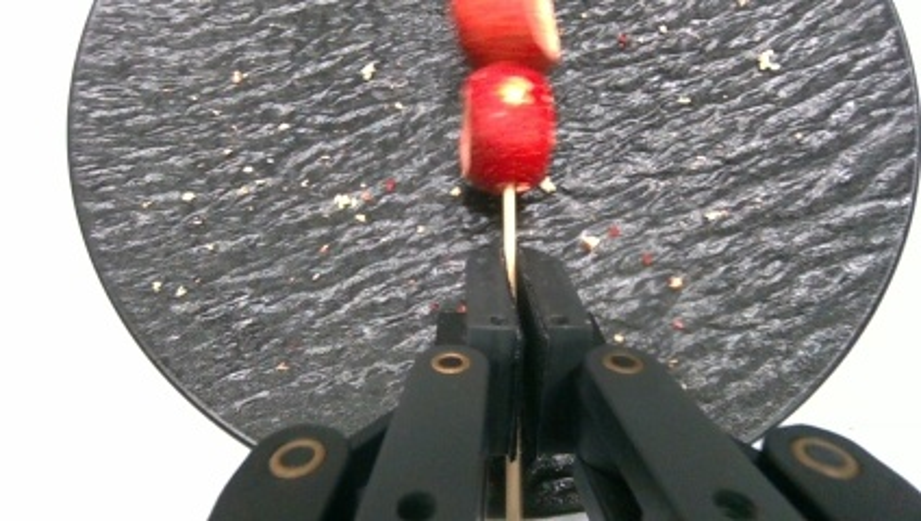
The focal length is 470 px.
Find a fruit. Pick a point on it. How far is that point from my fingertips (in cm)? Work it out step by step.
Where the fingertips would meet: pixel (501, 292), depth ≈ 11.4 cm
Fruit: pixel (507, 92), depth ≈ 11.2 cm
Ahead = object depth - fingertip depth = 11.2 - 11.4 = -0.2 cm
Right of the fingertips ≈ 0.1 cm
Down from the fingertips ≈ -4.8 cm
Straight-line distance = √(ahead² + right² + down²) = √((-0.2)² + 0.1² + (-4.8)²) = 4.8 cm
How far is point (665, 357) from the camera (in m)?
0.108
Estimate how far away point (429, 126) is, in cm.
12.7
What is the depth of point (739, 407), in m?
0.101
